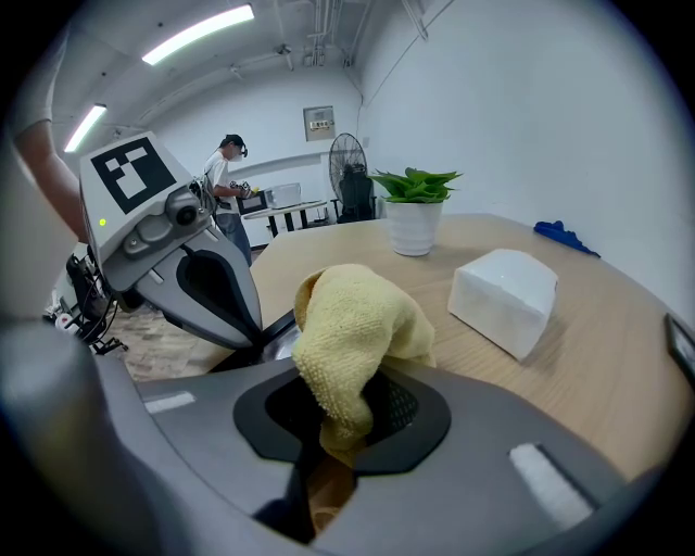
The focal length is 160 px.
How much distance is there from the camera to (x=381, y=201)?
86.55 inches

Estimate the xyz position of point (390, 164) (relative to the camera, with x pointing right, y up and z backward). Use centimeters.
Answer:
(48.1, 125.7, -167.2)

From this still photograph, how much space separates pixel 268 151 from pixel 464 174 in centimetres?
275.7

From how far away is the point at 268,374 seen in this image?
0.065 m

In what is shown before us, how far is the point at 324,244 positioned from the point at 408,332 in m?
0.336

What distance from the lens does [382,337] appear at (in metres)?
0.071

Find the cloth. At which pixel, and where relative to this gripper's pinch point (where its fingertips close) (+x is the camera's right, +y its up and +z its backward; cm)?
[348,326], offset (0.7, 3.0, 3.8)

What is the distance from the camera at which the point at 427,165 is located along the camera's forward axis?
1.091 m

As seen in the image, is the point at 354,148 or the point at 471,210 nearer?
the point at 471,210

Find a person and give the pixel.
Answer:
(223, 161)

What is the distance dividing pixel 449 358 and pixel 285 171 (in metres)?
3.054

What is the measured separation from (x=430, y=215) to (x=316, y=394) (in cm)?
27.6

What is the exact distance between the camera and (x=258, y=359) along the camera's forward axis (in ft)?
0.408

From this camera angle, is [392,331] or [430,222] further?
[430,222]

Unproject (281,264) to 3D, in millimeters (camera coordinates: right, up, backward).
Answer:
(-137, 17, -321)

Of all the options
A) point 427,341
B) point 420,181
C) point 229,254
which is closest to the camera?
point 427,341

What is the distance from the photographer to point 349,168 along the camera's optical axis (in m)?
2.010

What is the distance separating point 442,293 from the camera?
0.627 feet

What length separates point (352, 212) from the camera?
2.302 metres
